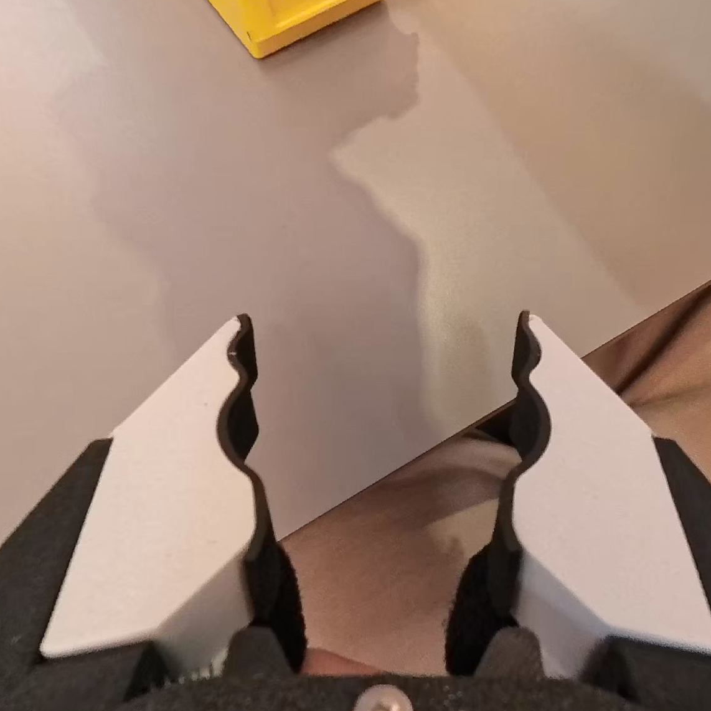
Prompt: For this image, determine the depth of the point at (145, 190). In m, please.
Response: 0.241 m.

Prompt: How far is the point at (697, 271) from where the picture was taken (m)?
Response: 0.218 m.

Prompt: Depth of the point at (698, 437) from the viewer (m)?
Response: 0.245 m.

